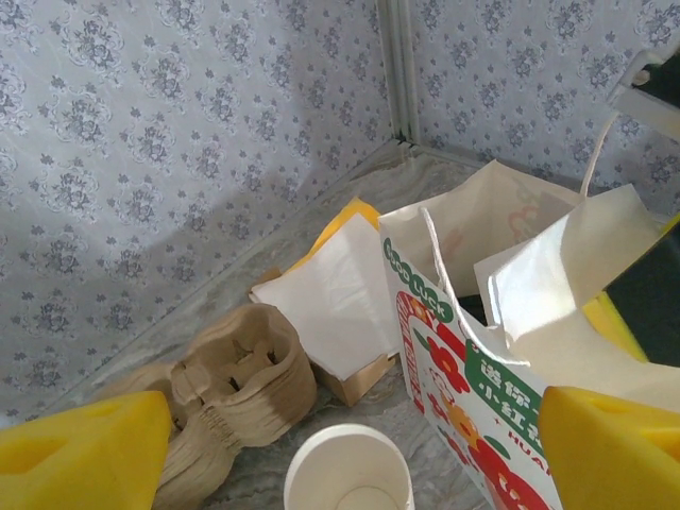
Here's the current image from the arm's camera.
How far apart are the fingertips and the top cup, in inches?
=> 11.7 inches
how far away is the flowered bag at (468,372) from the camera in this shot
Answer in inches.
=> 10.6 inches
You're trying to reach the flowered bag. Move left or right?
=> right
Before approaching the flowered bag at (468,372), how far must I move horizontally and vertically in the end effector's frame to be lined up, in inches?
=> right 3.0 inches and down 4.5 inches
